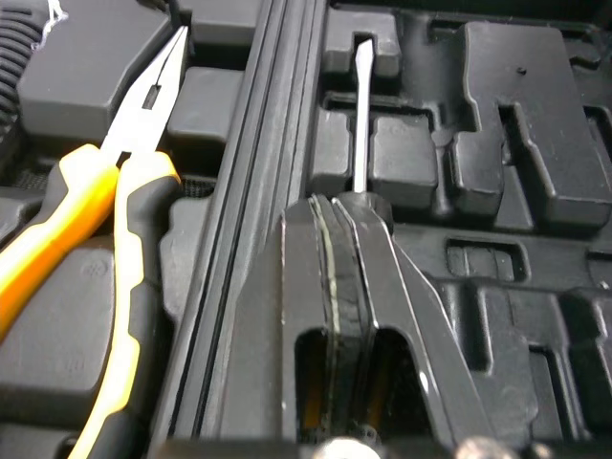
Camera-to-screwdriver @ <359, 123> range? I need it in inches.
5.1
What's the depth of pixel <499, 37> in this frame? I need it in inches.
6.0
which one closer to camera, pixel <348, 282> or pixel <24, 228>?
pixel <348, 282>
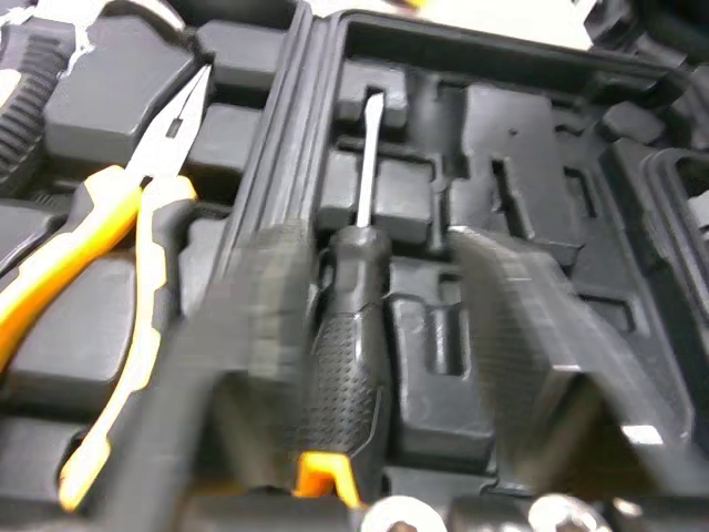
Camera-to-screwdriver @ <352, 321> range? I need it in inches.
4.7
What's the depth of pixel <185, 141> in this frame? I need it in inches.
6.2
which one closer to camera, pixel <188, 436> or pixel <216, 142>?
pixel <188, 436>
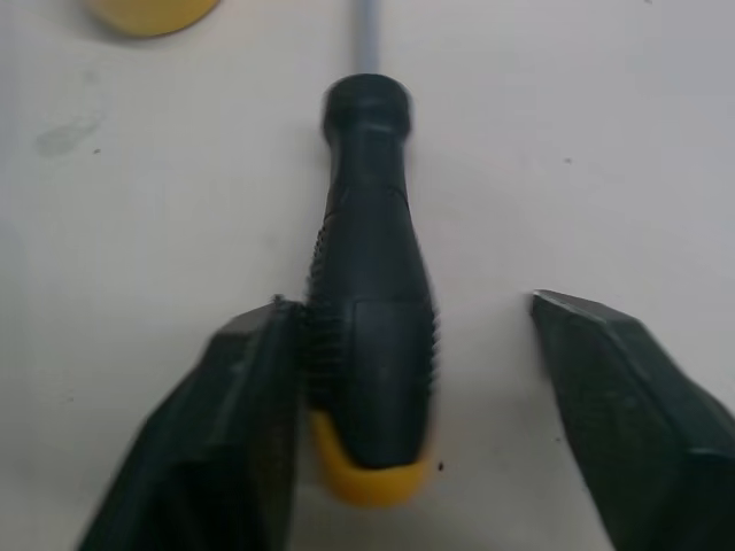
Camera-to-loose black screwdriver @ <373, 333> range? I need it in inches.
3.2
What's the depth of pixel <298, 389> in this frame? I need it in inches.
3.4
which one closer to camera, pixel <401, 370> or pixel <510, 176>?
pixel <401, 370>
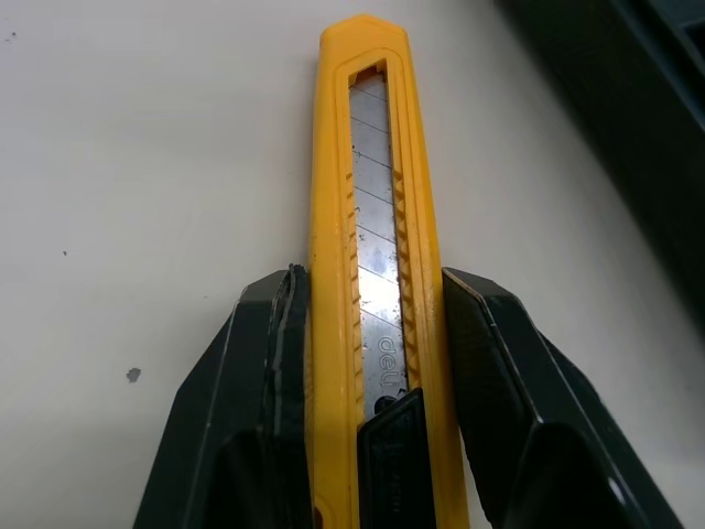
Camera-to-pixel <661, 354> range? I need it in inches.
3.9
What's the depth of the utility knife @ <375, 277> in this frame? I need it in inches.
3.7
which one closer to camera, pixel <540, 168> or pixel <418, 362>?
pixel <418, 362>
